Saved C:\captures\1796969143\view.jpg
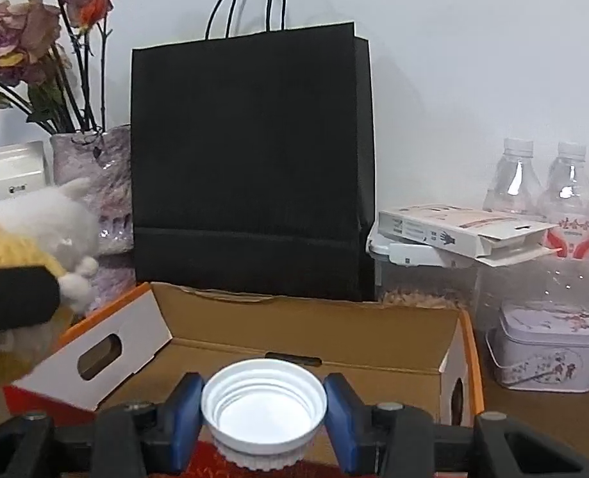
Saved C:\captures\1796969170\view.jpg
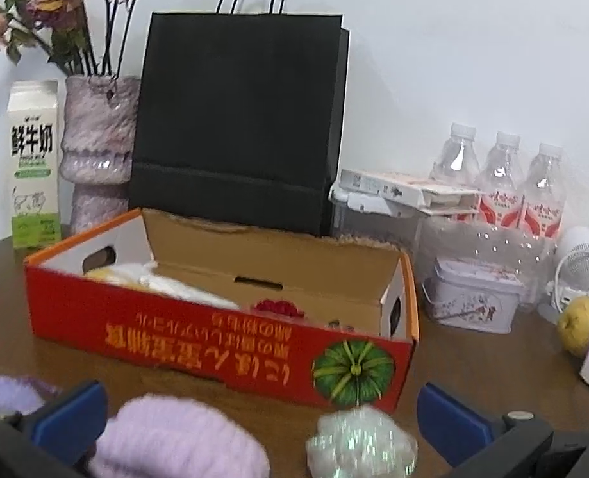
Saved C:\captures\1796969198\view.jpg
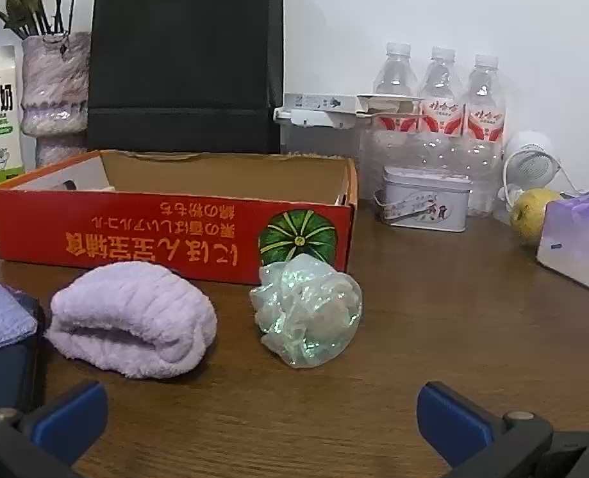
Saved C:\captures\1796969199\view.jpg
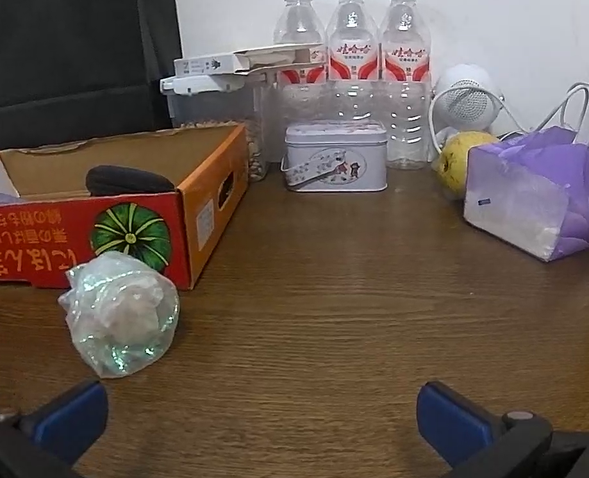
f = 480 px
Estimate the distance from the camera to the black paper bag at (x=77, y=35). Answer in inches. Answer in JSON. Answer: {"estimate_in": 18.7}
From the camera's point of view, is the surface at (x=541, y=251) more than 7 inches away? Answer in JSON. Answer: {"estimate": true}
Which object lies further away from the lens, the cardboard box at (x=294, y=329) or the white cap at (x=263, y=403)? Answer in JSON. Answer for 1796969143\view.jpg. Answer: {"estimate": "cardboard box"}
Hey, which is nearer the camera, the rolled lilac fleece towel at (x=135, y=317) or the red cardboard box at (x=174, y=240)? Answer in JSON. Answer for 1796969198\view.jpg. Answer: {"estimate": "rolled lilac fleece towel"}
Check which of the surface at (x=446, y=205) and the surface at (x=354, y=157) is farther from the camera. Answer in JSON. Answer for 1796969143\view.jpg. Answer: {"estimate": "surface at (x=446, y=205)"}
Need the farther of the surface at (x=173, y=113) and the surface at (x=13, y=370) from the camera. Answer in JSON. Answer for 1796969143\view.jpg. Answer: {"estimate": "surface at (x=173, y=113)"}
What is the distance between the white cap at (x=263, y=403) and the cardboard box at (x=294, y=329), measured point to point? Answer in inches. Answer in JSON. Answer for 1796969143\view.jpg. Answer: {"estimate_in": 13.5}
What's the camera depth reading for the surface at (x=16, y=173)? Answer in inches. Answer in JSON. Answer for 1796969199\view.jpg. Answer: {"estimate_in": 20.9}
